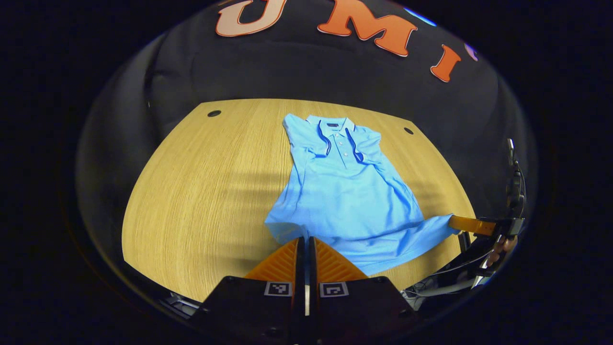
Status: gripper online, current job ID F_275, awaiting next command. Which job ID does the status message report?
Job ID F_275
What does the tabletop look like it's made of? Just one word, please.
Wood
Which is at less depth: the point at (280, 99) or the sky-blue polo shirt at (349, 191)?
The sky-blue polo shirt at (349, 191).
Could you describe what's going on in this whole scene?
A light blue collared shirt is spread out on a pale tabletop, seen through a wide, rounded lens. A dark gripper with orange fingers reaches in from the bottom, and another orange-tipped tool is at the shirt's lower right corner. Behind the table is a black backdrop with large letters on it.
